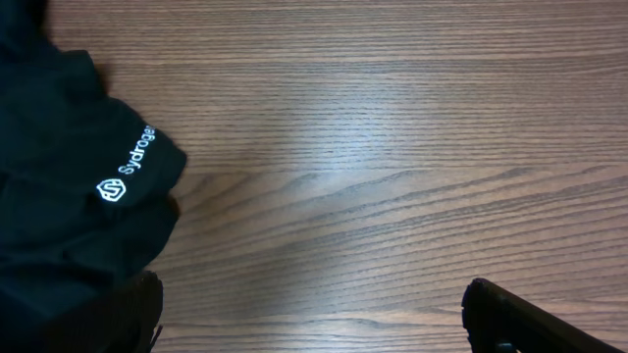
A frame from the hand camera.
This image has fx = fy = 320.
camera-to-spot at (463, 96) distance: 27.1 cm.
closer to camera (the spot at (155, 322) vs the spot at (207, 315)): The spot at (155, 322).
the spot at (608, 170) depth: 28.2 cm.
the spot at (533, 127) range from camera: 27.6 cm.
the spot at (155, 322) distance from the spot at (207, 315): 18.7 cm.
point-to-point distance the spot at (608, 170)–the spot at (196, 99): 36.3 cm.
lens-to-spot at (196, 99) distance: 25.6 cm.
